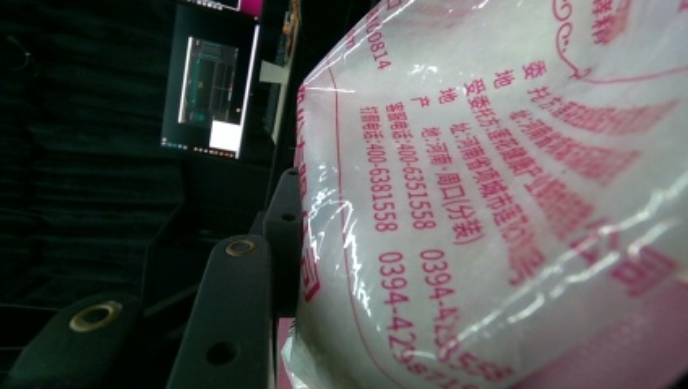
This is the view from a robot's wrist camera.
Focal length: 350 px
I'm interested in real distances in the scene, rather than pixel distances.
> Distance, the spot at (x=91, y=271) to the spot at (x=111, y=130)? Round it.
~0.9 meters
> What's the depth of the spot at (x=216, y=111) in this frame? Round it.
~1.8 meters
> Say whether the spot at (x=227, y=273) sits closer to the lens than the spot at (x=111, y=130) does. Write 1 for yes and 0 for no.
1
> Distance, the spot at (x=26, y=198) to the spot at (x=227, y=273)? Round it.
~2.7 meters
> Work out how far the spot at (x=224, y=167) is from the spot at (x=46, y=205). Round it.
~1.1 meters
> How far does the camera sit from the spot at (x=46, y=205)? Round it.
~2.1 meters
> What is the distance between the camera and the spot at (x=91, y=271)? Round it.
~2.2 meters
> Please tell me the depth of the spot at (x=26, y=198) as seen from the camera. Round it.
~2.1 meters
